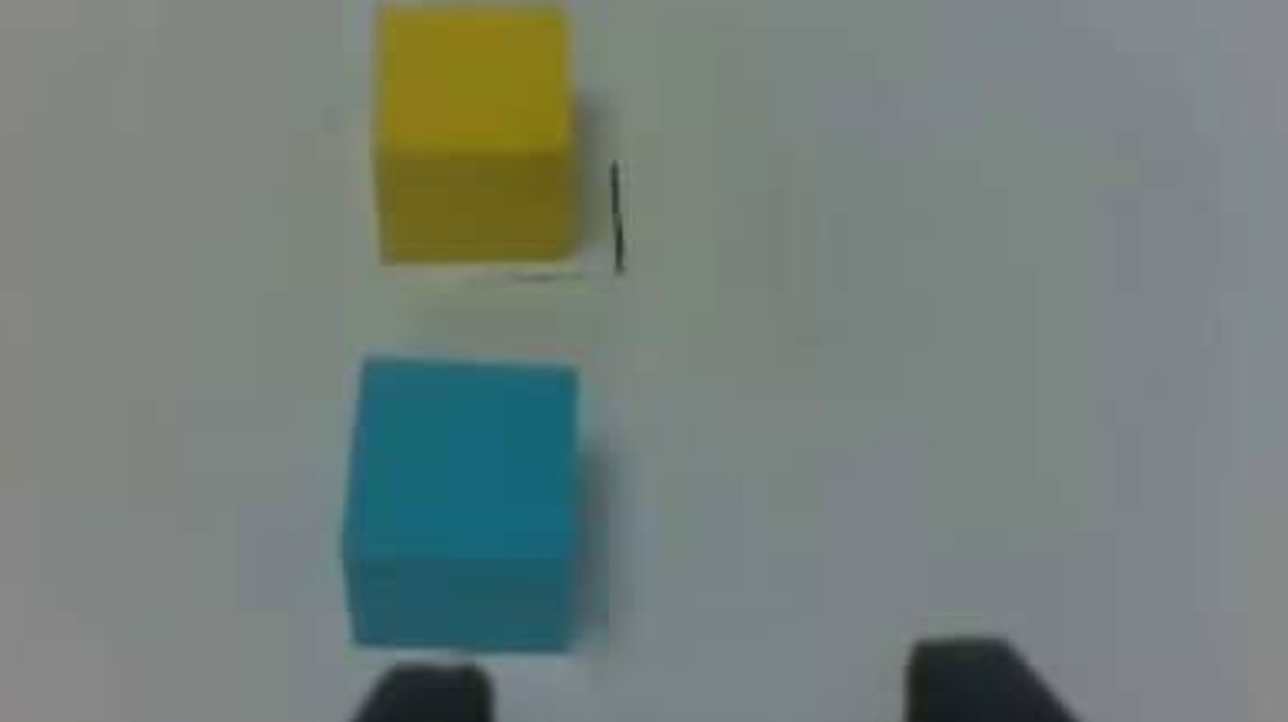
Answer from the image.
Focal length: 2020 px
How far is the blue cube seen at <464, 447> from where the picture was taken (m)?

0.370m.

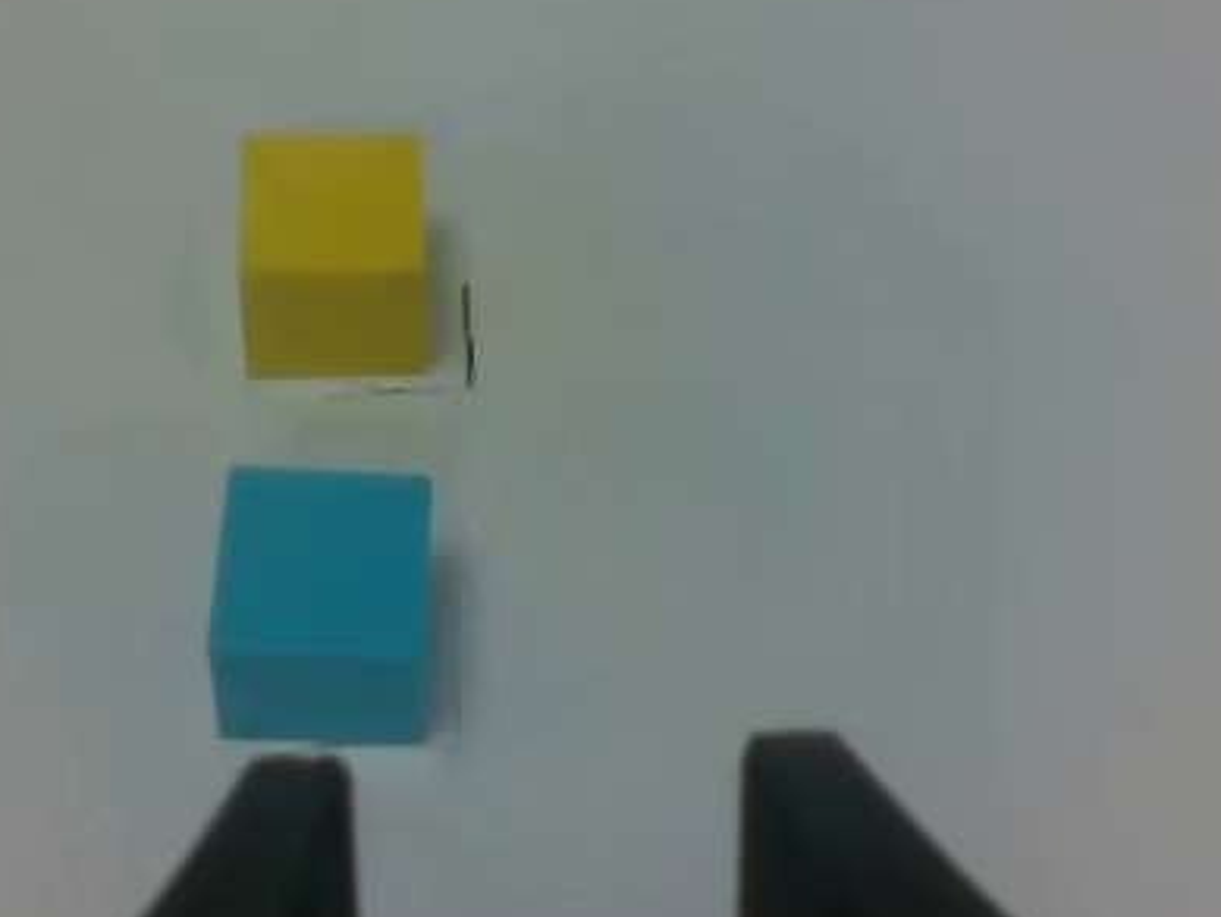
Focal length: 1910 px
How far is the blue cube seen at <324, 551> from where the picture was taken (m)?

0.370m.

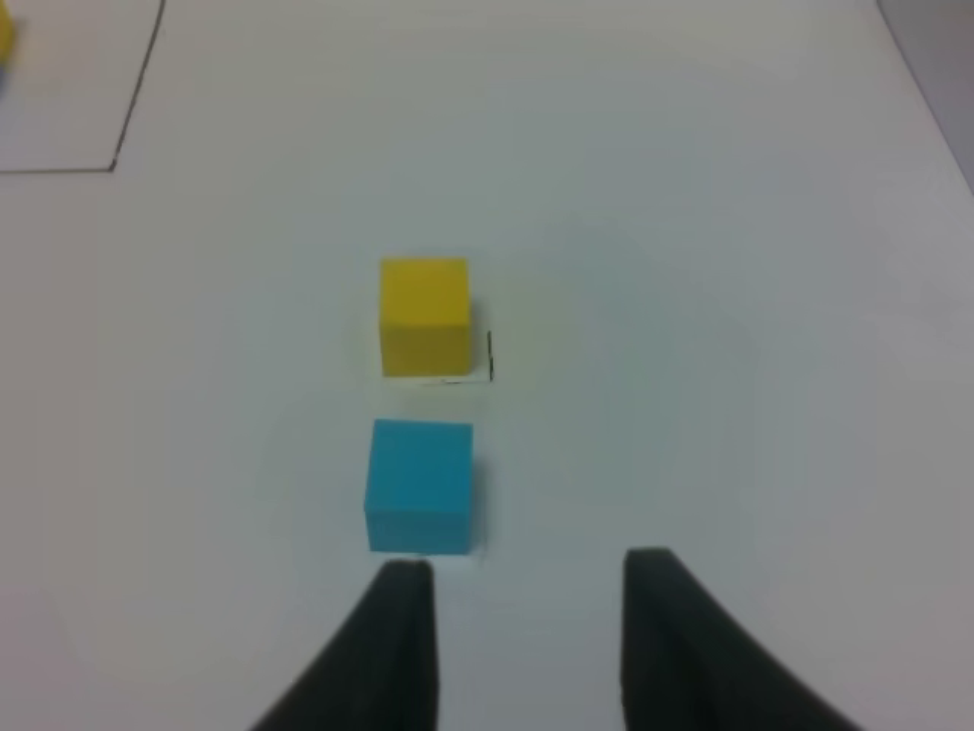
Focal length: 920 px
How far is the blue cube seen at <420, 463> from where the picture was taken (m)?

0.370m.

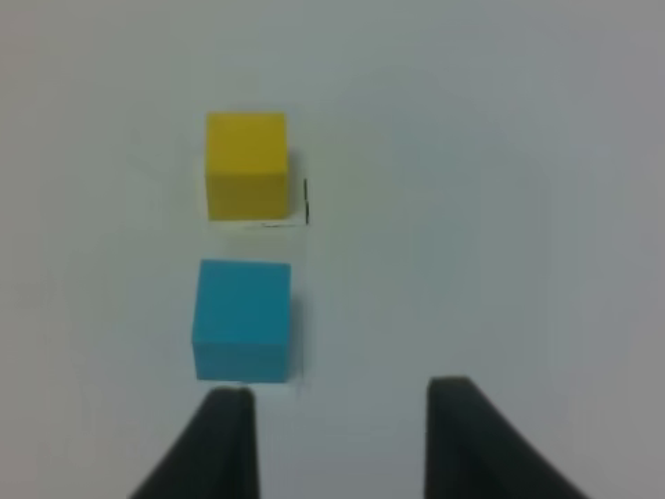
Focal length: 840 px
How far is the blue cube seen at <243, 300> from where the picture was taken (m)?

0.369m.

